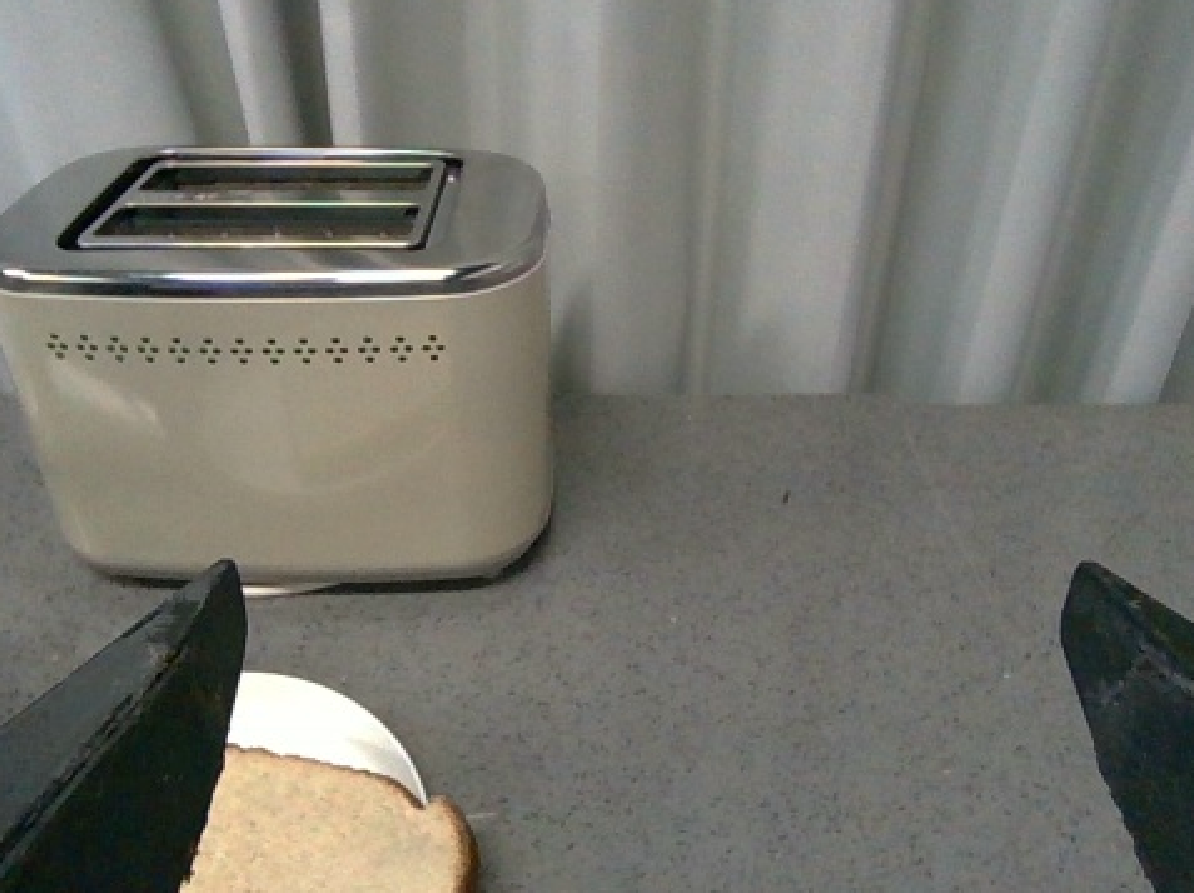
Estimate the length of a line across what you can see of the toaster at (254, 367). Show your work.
Physical size ≈ 23.4 cm
Edge pixels: (11, 367), (546, 367)
Size in the image = 546 - 11 = 535 px
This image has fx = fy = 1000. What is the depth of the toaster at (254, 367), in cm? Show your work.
Depth = focal length · physical size / size in the image = 1000 · 23.4 / 535 = 43.7 cm
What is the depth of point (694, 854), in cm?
37.7
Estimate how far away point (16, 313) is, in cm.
41.2
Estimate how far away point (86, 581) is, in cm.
50.8
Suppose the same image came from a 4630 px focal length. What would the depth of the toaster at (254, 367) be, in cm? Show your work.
Depth = focal length · physical size / size in the image = 4630 · 23.4 / 535 = 202.5 cm
